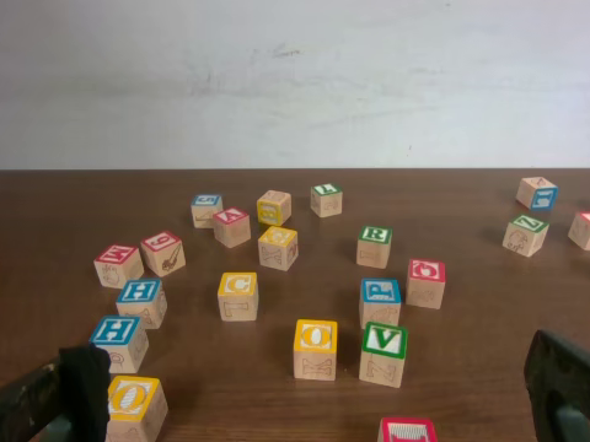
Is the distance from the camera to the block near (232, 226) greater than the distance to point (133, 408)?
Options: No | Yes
Yes
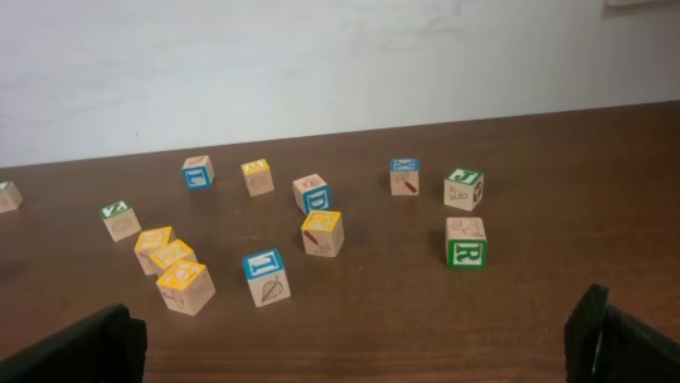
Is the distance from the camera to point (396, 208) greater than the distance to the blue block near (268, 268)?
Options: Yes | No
Yes
